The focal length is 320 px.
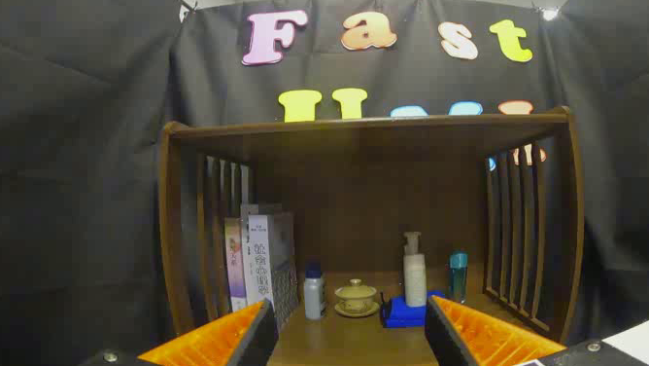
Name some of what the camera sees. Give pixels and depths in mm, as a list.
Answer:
- brown wooden cabinet [365,212]: 689 mm
- countertop [351,348]: 440 mm

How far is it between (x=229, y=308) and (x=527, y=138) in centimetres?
61.8

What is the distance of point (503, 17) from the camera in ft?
3.870

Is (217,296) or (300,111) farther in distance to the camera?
(300,111)

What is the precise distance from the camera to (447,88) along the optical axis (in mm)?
1125

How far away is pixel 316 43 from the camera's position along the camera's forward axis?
120.6 cm

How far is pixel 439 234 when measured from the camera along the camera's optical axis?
664 millimetres

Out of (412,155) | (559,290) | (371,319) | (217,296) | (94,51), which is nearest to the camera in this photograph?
(559,290)

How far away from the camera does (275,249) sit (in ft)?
1.720

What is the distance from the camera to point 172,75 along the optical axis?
1.125 meters

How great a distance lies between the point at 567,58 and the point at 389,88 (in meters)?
0.869

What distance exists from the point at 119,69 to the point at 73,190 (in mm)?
517

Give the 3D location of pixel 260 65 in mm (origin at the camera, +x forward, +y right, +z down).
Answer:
(1181, -262, -534)

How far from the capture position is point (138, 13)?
969 mm

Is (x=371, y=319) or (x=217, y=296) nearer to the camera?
(x=217, y=296)

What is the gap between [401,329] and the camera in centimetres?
50.0

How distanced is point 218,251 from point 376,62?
3.332 feet

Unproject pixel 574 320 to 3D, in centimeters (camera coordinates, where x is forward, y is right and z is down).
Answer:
(84.4, 96.9, 65.2)
